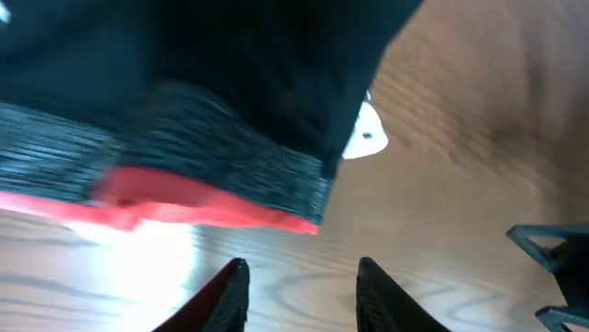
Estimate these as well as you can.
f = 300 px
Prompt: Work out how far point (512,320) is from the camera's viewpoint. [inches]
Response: Approximately 20.6 in

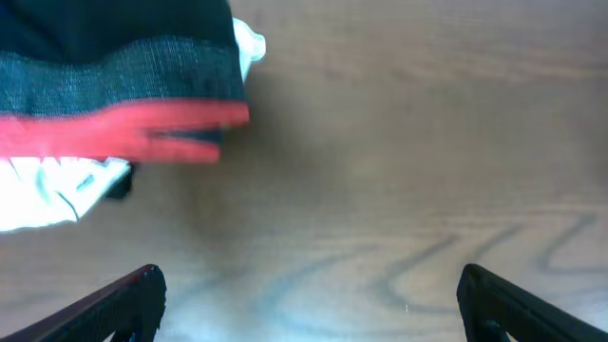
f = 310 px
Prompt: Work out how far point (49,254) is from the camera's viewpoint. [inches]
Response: Approximately 9.6 in

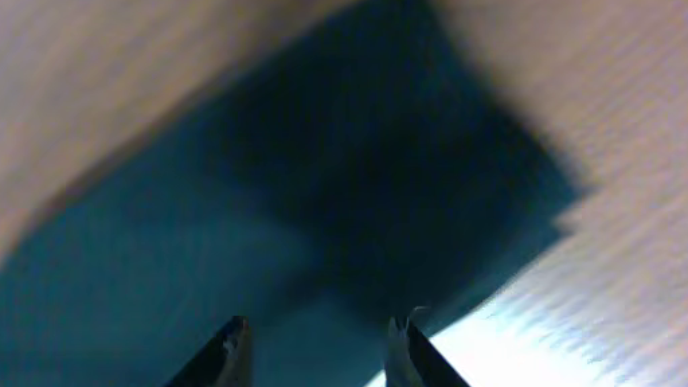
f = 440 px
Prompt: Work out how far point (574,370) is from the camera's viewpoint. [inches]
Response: Approximately 5.2 in

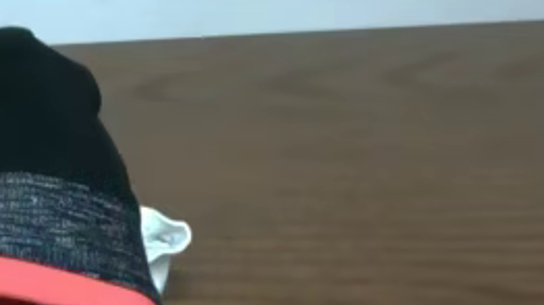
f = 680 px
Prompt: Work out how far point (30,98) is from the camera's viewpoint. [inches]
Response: Approximately 10.3 in

